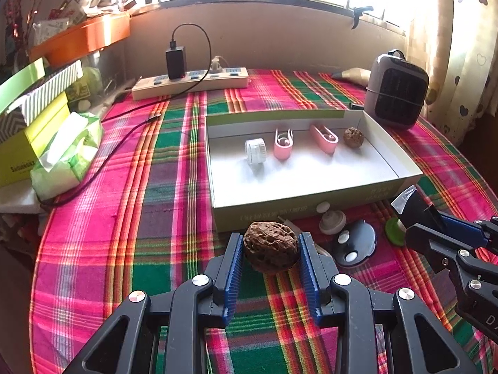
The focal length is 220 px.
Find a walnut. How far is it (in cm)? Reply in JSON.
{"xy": [270, 243], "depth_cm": 10.3}
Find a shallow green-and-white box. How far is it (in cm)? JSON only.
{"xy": [373, 172], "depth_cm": 25.6}
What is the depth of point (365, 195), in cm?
20.1
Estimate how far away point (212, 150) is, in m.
0.257
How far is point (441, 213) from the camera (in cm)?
12.3
